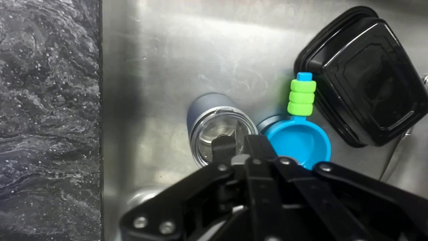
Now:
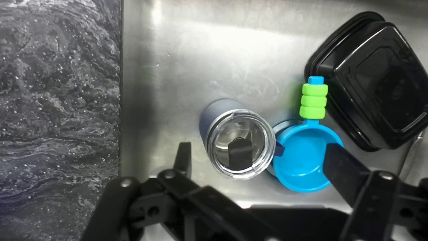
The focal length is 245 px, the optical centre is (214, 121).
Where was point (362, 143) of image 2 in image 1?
[349, 139]
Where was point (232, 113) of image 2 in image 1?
[215, 111]
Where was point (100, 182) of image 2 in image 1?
[82, 178]
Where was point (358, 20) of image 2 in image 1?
[351, 14]
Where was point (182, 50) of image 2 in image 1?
[169, 43]
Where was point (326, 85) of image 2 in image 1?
[314, 82]
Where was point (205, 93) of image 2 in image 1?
[193, 87]
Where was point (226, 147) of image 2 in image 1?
[210, 142]
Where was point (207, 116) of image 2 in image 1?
[194, 111]
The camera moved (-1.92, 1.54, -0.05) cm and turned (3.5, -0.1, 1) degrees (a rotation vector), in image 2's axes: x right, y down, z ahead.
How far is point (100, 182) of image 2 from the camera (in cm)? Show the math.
Same point in image 1: (82, 178)
Lens distortion: small
Corrected for the turn = (82, 178) rotated by (-3.5, 0.1, -1) degrees = (82, 196)
Disparity in x = 82 - 100 = -18 px
Pixels from centre = 82 - 214 = -132 px
Depth = (focal length * move right - pixels from centre * move ahead) / disparity = (245 * (-1.92) - (-132) * (-0.05)) / (-18) = (-470.4 - 6.6) / (-18) = -477 / (-18) = 26.5 cm
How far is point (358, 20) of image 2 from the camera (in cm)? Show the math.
Same point in image 1: (351, 14)
Lens distortion: small
Corrected for the turn = (351, 14) rotated by (-3.5, 0.1, -1) degrees = (346, 29)
Disparity in x = 346 - 358 = -12 px
Pixels from centre = 346 - 214 = 132 px
Depth = (focal length * move right - pixels from centre * move ahead) / disparity = (245 * (-1.92) - 132 * (-0.05)) / (-12) = (-470.4 - (-6.6)) / (-12) = -463.8 / (-12) = 38.6 cm
